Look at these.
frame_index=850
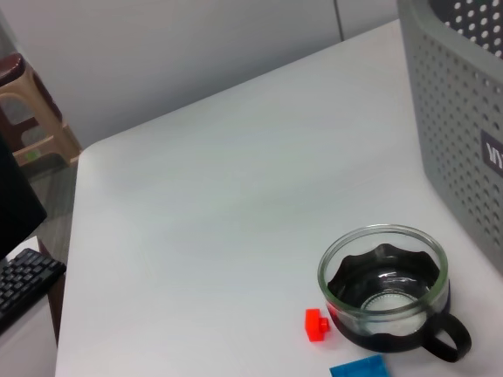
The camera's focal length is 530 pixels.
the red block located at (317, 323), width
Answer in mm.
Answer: 16 mm wide.
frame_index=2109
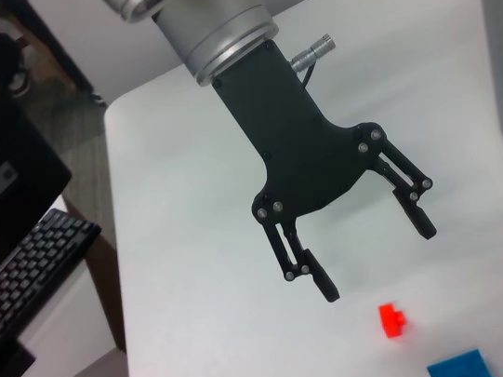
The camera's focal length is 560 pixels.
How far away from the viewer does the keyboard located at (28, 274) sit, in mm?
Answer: Roughly 813 mm.
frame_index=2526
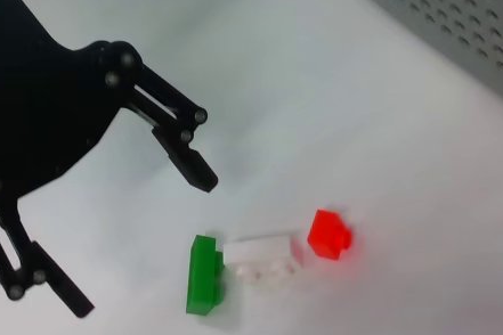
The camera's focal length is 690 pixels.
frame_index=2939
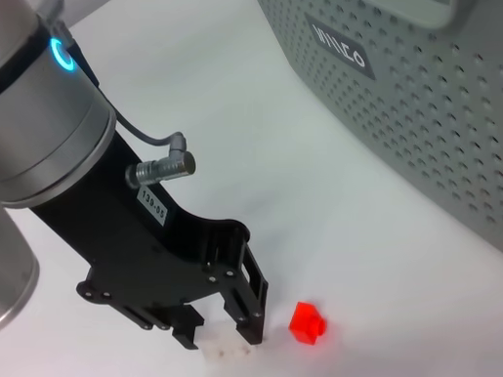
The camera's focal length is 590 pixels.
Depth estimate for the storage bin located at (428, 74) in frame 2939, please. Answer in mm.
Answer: Its depth is about 229 mm.
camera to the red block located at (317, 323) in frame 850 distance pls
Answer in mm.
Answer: 345 mm, roughly.
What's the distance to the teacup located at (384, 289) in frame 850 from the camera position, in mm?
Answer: It's about 358 mm away.
